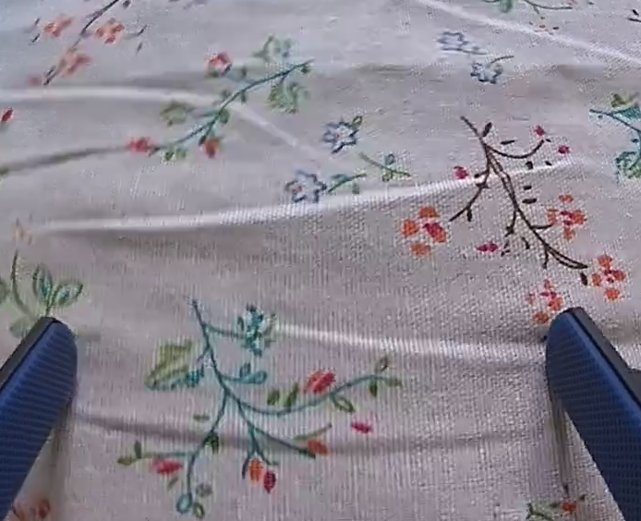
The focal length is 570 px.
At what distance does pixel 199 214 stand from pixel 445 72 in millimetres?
78

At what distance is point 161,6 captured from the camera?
0.16m

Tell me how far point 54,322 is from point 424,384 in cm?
7.8

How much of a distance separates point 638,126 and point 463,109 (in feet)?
0.17

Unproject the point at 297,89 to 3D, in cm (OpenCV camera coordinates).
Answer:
(-0.6, -4.6, 14.7)

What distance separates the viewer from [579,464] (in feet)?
0.35

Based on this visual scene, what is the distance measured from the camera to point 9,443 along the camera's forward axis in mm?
85

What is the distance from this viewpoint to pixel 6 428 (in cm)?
8.4

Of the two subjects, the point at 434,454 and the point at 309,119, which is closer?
the point at 434,454

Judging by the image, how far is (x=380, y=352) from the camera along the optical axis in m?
0.12

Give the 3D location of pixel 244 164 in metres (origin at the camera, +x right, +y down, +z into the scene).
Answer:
(-0.019, -0.023, 0.137)

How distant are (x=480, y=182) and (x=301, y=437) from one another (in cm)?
7.3

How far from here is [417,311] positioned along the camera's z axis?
122 millimetres

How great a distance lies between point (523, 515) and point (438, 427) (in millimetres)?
27

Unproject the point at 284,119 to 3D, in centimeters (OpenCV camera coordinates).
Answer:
(-0.9, -3.6, 14.3)

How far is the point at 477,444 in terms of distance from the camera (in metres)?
0.11

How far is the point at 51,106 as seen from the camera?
0.479 feet

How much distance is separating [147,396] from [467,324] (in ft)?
0.23

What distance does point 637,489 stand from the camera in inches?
2.99

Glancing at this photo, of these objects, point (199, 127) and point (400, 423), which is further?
point (199, 127)

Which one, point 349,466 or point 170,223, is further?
point 170,223
